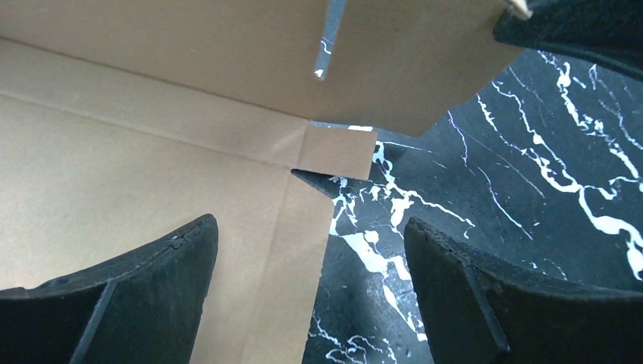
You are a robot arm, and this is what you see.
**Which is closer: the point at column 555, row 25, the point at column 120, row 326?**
Of the point at column 555, row 25 and the point at column 120, row 326, the one in front from the camera's view is the point at column 120, row 326.

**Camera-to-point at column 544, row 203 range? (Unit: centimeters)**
Seen from the camera, the point at column 544, row 203 lies at a depth of 20.5 cm.

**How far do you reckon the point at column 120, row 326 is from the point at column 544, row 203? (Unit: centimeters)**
The distance from the point at column 120, row 326 to the point at column 544, row 203 is 23.1 cm.

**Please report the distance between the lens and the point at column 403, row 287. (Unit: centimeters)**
The camera depth at the point at column 403, row 287 is 17.8 cm.

